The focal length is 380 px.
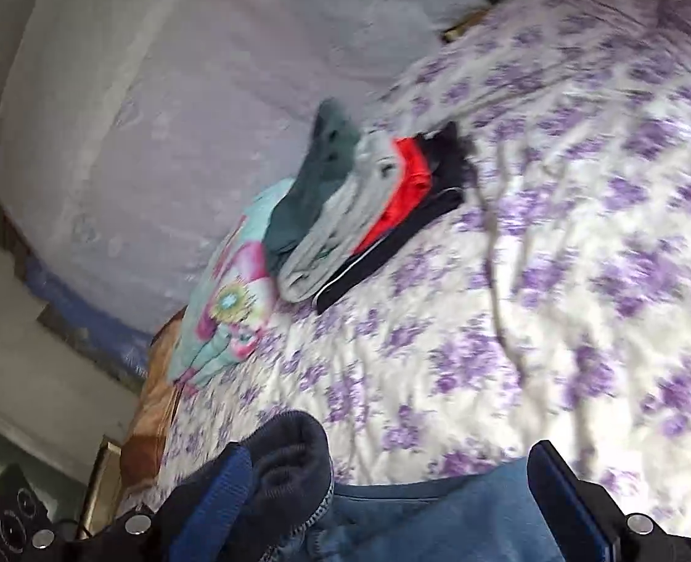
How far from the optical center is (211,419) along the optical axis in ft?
2.24

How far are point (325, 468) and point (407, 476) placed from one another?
0.461 feet

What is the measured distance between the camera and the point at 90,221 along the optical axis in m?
1.01

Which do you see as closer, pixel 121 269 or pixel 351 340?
pixel 351 340

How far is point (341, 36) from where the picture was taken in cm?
63.2

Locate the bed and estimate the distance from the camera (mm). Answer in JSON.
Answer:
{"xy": [666, 293], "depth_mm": 182}

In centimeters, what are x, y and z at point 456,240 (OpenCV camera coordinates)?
(12.2, -4.7, 41.1)

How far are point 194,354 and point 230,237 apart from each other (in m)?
0.36

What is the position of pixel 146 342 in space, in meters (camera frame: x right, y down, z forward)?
(-0.862, 0.229, 1.463)

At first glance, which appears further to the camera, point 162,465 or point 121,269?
point 121,269

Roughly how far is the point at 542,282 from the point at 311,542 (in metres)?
0.28

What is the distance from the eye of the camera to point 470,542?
0.17 metres

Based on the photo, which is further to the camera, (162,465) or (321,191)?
(162,465)

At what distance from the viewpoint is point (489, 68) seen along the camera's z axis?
0.52 meters

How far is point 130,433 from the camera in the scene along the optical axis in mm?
879

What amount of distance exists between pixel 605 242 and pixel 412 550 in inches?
10.45

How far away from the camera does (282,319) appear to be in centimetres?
67.2

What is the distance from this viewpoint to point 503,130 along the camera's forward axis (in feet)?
1.56
